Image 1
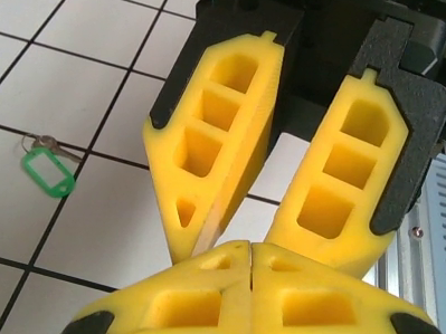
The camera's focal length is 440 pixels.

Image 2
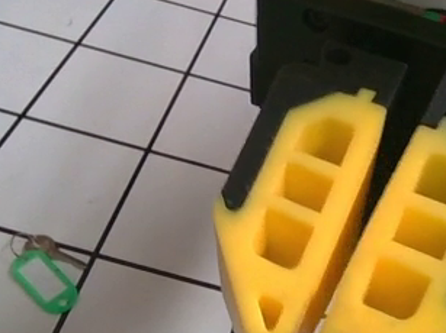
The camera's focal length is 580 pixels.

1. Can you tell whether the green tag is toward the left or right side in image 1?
Left.
